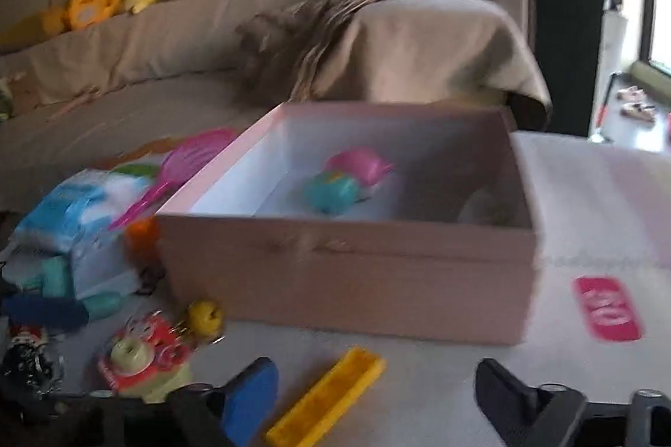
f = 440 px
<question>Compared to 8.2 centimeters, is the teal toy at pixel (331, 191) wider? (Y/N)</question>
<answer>N</answer>
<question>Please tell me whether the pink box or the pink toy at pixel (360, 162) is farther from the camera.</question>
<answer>the pink toy</answer>
